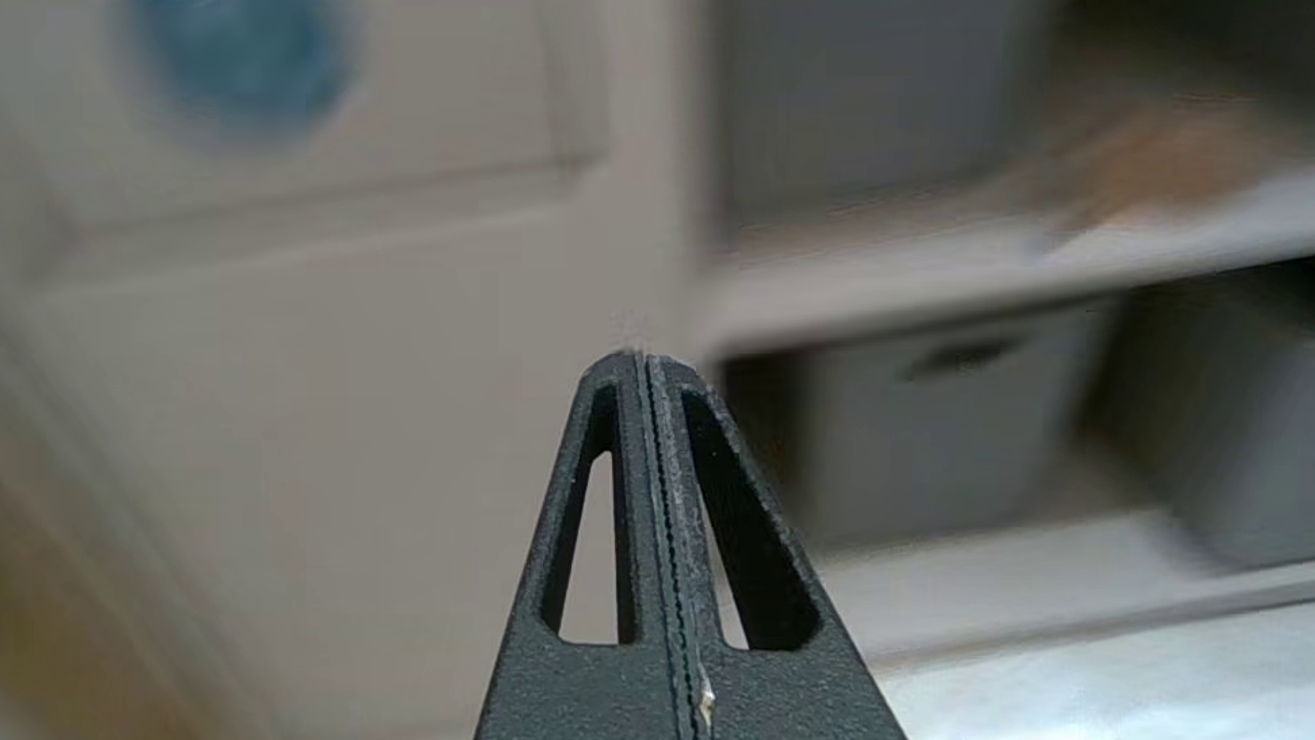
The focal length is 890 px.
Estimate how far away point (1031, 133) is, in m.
0.69
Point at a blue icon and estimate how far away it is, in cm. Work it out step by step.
Position in the image: (234, 34)
Opposite edges: (136, 39), (346, 30)
Size in pixels = sqrt((346 - 136)**2 + (39 - 30)**2) = 210 px
True size ~ 9.7 cm
Distance from the camera = focal length * true size / size in pixels = 890 * 9.7 / 210 = 41.1 cm
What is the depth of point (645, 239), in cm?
50.1
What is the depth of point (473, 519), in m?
0.63
